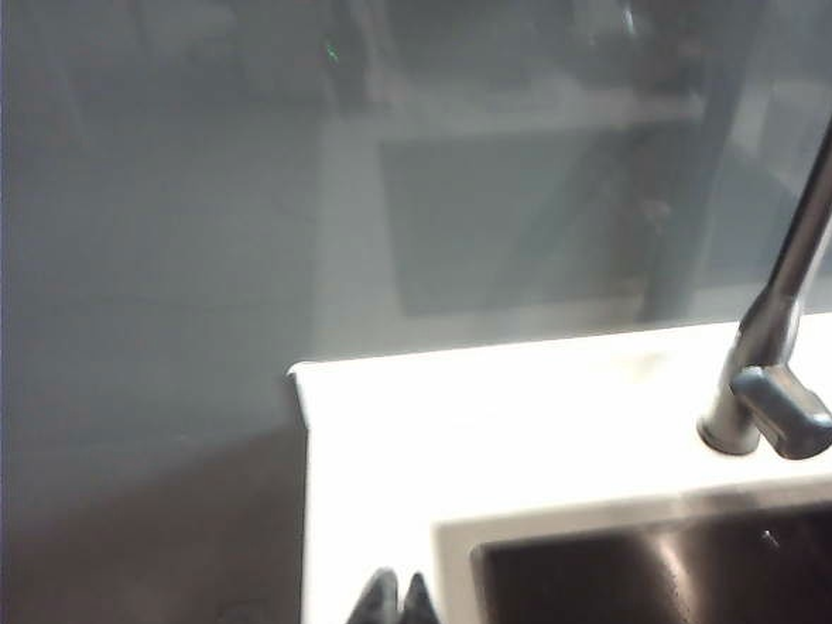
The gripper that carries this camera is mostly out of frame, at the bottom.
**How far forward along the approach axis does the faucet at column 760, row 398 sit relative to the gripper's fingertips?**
Something like 29.6 centimetres.

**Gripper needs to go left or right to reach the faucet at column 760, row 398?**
Right!

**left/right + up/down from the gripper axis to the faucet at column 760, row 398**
Move the gripper 20.5 centimetres to the right and 16.4 centimetres down.

